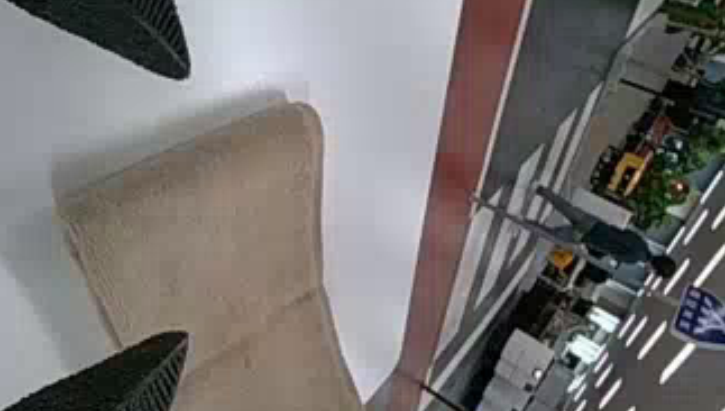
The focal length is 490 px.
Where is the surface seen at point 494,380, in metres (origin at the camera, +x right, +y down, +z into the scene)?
(2.014, 2.660, 7.286)

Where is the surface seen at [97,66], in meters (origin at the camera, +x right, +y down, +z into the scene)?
(-0.123, -0.065, 0.231)

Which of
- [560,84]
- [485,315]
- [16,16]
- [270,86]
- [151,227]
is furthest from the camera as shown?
[485,315]

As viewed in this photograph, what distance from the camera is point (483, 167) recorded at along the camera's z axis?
3.418 meters

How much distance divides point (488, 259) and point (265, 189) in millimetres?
4572

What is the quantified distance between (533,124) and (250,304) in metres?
3.927

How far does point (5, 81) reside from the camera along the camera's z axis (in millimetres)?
205

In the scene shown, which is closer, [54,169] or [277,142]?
[54,169]

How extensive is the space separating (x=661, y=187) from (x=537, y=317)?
3.135 metres

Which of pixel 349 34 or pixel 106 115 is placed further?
pixel 349 34

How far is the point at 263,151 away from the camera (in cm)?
32.7

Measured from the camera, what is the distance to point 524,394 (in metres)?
7.058

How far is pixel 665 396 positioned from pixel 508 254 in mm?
2300

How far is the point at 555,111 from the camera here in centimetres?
430.5

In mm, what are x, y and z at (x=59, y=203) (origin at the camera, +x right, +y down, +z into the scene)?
(-150, -1, 246)

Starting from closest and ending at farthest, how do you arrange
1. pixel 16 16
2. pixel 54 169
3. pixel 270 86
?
pixel 16 16, pixel 54 169, pixel 270 86

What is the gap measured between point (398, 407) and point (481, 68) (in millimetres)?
3205

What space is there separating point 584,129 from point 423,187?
568.3 centimetres

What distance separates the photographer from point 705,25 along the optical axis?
266.99 inches

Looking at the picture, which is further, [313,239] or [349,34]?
[313,239]

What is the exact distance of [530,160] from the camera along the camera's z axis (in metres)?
4.356

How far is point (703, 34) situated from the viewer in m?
7.233

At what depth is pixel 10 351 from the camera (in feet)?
0.864
